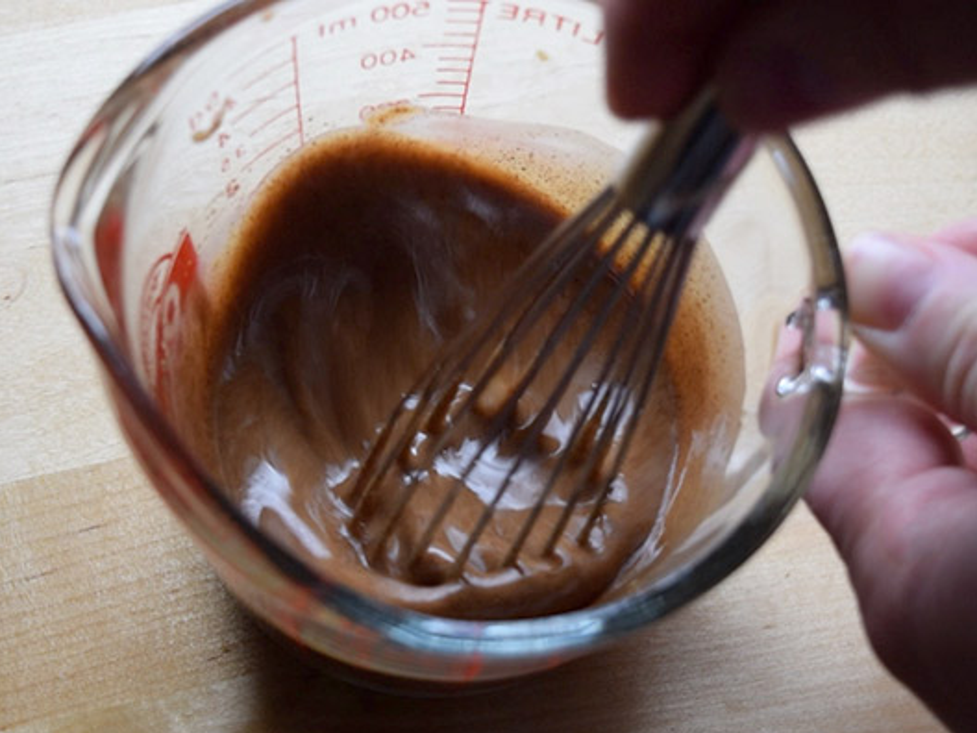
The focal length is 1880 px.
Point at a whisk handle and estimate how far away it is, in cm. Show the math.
Position in the image: (683, 169)
Edges: (643, 221), (724, 117)
Span in the image = √((724 - 643)² + (221 - 117)²) = 132 px
Actual span ≈ 1.9 cm
Distance from the camera = focal length · actual span / span in the image = 1880 · 1.9 / 132 = 27.1 cm
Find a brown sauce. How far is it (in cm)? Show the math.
Position in the image: (374, 337)
Edges: (230, 254), (685, 532)
Span in the image = √((685 - 230)² + (532 - 254)²) = 533 px
Actual span ≈ 9.3 cm
Distance from the camera = focal length · actual span / span in the image = 1880 · 9.3 / 533 = 32.8 cm
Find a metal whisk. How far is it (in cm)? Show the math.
Position in the image: (546, 374)
Edges: (402, 574), (724, 123)
Span in the image = √((724 - 402)² + (574 - 123)²) = 554 px
Actual span ≈ 9.3 cm
Distance from the camera = focal length · actual span / span in the image = 1880 · 9.3 / 554 = 31.6 cm
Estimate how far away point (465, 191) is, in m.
0.343
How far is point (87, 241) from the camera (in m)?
0.270
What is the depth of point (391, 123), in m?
0.339
